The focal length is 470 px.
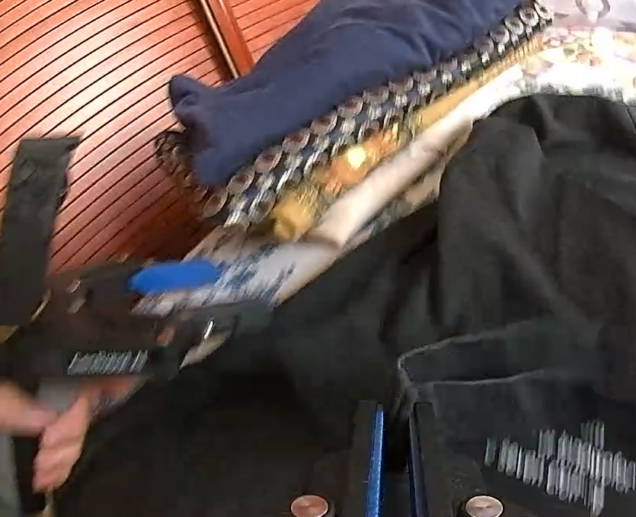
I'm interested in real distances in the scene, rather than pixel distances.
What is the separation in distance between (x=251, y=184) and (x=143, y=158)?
0.589 metres

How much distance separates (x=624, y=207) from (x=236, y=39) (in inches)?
32.02

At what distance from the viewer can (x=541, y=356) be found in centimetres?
14.5

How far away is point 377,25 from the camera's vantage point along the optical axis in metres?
0.323

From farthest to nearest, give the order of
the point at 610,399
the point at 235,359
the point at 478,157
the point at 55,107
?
the point at 55,107
the point at 478,157
the point at 235,359
the point at 610,399

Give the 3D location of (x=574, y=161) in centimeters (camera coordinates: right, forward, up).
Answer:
(13.1, 22.1, 5.3)

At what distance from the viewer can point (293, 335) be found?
20.4 cm

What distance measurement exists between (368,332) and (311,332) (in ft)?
0.087

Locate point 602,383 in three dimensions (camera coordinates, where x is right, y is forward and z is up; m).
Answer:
(0.088, 0.129, -0.038)

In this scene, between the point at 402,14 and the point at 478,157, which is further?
the point at 402,14

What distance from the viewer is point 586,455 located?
0.373 feet

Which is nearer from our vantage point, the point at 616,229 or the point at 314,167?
the point at 616,229

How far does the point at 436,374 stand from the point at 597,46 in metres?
1.183

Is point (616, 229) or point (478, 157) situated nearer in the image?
point (616, 229)

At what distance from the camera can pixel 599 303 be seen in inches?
6.01

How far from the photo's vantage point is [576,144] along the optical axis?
23.1 cm

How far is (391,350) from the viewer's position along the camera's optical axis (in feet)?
0.577

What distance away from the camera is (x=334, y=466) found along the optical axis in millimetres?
86

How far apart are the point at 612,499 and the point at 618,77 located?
3.446ft

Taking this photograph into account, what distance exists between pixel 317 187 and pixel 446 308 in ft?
0.529

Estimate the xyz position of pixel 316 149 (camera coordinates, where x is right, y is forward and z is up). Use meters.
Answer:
(-0.002, 0.322, 0.073)

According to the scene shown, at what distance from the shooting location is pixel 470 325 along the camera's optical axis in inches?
6.68

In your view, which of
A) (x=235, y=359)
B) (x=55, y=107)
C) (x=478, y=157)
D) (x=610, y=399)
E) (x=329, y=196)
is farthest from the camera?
(x=55, y=107)
